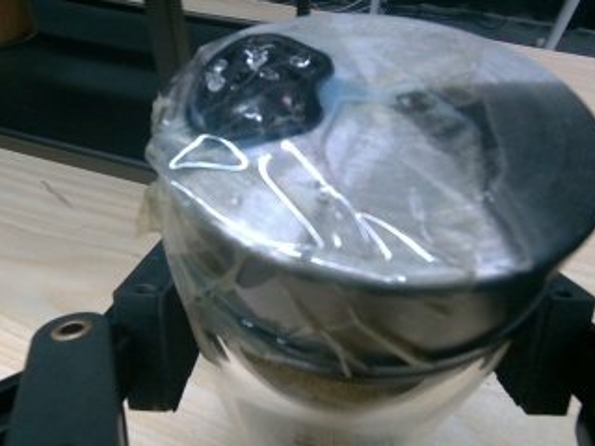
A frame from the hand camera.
Need depth of the silver lid at pixel (387,147) from the camera. (in millimeters) A rough figure will do. Format: JSON
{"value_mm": 60}

Find the depth of the point at (43,301). (in millimeters) A rough figure will do. Format: JSON
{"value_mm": 176}

Tell me the distance from the viewpoint to the point at (36,112). (in millimeters) A rough figure will do. Format: JSON
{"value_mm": 257}

How far away from the viewer does the point at (101,80) sit? (in millimeters) A rough figure will do. Format: JSON
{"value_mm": 285}

